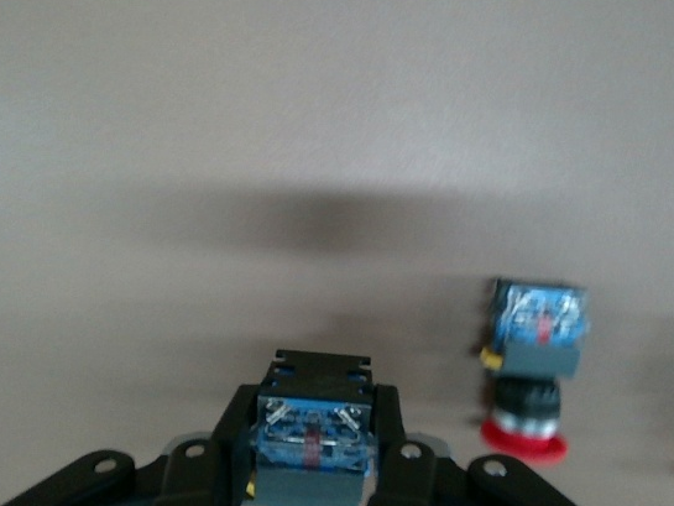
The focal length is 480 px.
lens-to-point x=647, y=459 distance - 23.3cm.
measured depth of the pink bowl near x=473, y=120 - No pink bowl in this image.
